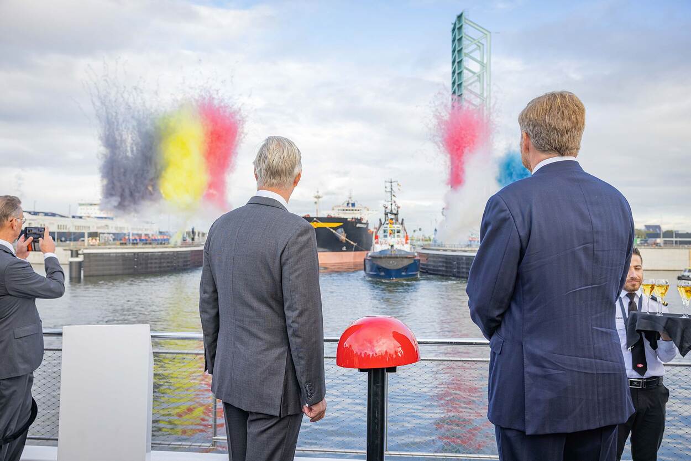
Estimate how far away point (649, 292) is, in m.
2.164
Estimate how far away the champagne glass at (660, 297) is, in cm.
211.5
